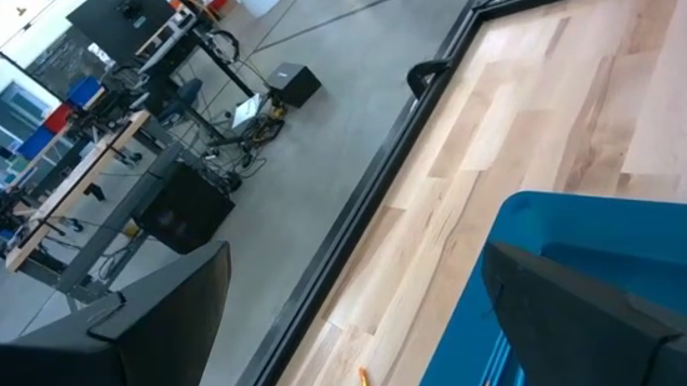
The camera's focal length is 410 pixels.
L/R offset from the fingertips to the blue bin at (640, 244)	right by 24.2 cm
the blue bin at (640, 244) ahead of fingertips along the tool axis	18.7 cm
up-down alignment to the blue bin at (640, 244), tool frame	down by 9.7 cm
